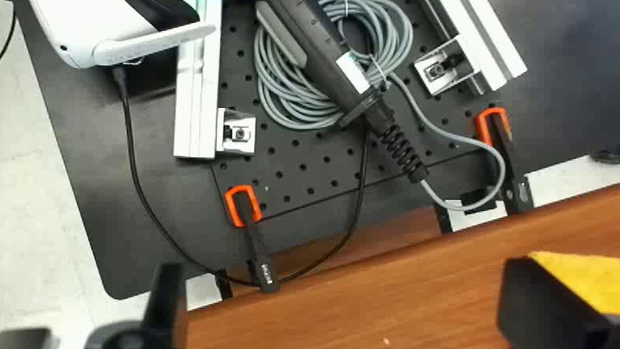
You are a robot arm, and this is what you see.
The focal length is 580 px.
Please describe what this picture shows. The picture shows a dark work surface with a perforated black plate holding a coiled grey cable, a dark handheld device, metal rails and orange-and-black clamps, with a brown wooden surface in front and a white device at the upper left.
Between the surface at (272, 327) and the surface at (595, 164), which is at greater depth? The surface at (595, 164).
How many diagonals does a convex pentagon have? A convex pentagon has five diagonals.
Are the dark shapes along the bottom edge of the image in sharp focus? No, the dark shapes along the bottom edge appear blurred.
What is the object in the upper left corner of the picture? It is a white device with a curved shell and a black cable attached, resembling a virtual reality headset.
